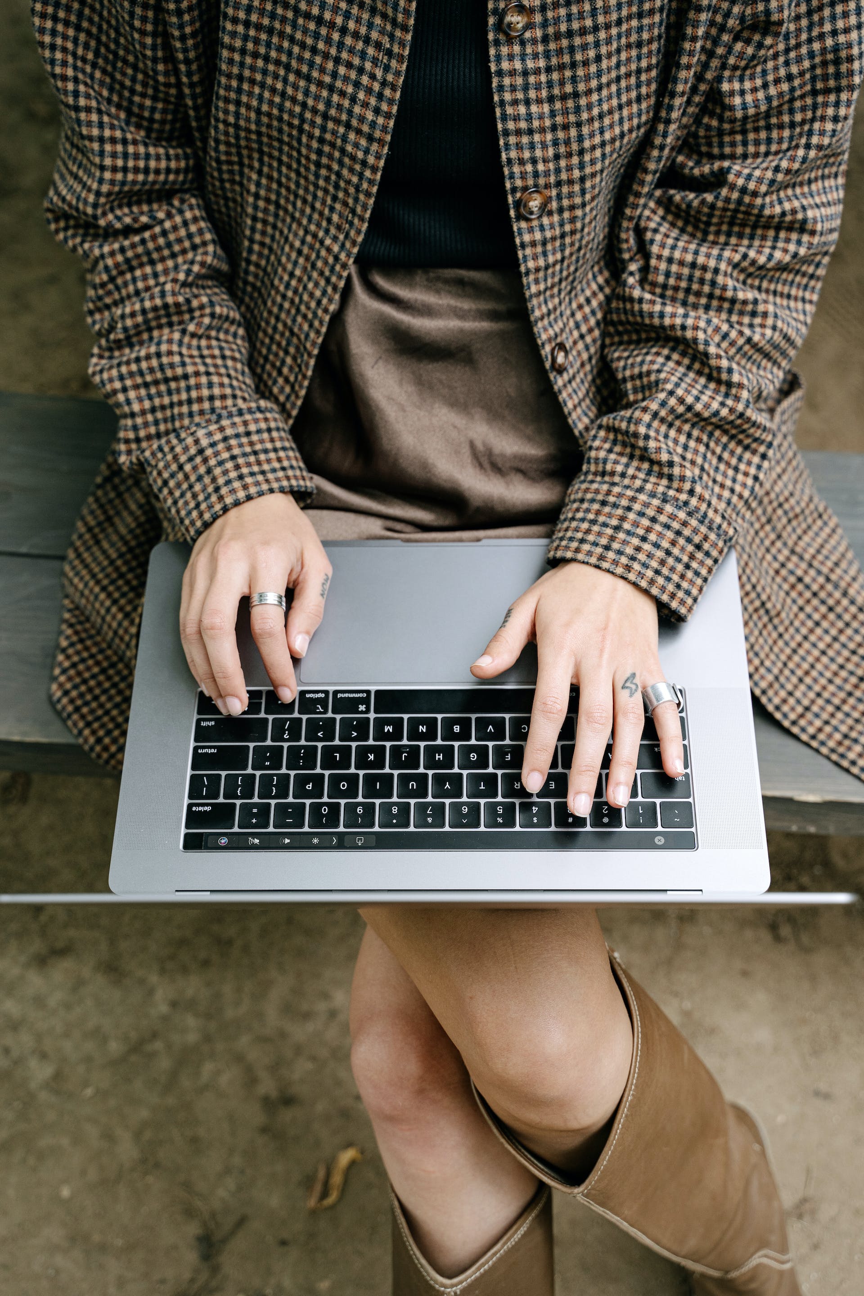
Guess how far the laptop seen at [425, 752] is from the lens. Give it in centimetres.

approx. 65.1 cm

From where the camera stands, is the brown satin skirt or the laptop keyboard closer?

the laptop keyboard

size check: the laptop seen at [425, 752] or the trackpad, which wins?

the laptop

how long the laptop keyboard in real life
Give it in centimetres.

approx. 27.6 cm

